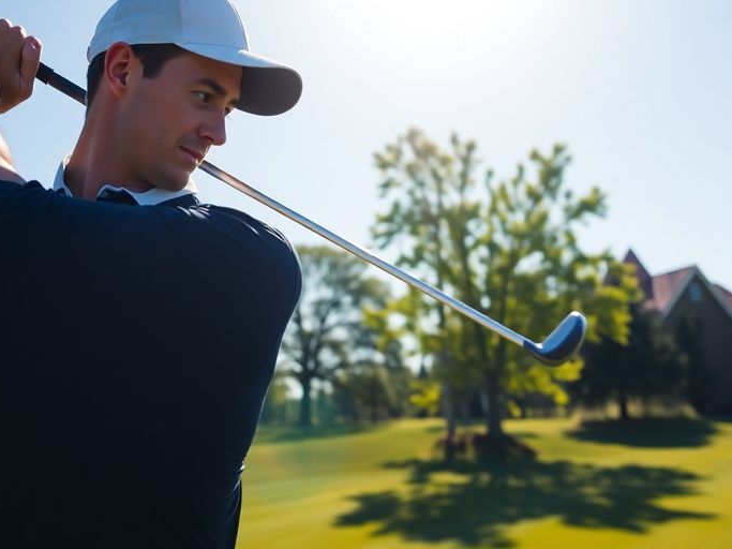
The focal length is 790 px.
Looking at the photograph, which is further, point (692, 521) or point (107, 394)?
point (692, 521)

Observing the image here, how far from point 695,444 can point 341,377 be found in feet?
86.9

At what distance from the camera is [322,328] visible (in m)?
52.8

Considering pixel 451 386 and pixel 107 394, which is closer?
pixel 107 394

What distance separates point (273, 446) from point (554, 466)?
12933 millimetres

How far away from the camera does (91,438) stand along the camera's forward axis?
3.37 ft

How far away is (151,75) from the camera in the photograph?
1.41 m

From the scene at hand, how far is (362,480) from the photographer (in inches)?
776

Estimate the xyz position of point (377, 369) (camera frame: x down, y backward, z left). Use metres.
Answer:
(6.06, -50.55, -0.73)

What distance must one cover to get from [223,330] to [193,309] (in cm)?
6

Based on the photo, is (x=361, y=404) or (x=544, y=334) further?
(x=361, y=404)

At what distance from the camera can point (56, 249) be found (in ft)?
3.32

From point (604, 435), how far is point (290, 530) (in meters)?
23.3

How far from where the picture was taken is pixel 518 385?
1043 inches

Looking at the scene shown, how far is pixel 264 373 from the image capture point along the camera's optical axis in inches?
49.4

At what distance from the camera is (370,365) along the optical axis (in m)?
51.5

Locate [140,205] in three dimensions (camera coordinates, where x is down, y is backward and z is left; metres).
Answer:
(-0.11, -1.20, 0.35)

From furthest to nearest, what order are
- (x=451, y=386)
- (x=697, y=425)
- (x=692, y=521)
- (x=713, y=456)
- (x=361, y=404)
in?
(x=361, y=404) → (x=697, y=425) → (x=451, y=386) → (x=713, y=456) → (x=692, y=521)

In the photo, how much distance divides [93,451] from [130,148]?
61cm

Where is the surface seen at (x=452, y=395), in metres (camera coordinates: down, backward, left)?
(4.62, -30.54, -3.31)

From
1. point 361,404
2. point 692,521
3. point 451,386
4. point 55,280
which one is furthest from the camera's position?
point 361,404

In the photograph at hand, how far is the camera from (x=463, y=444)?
2651 cm

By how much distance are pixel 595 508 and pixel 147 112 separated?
13.6 m
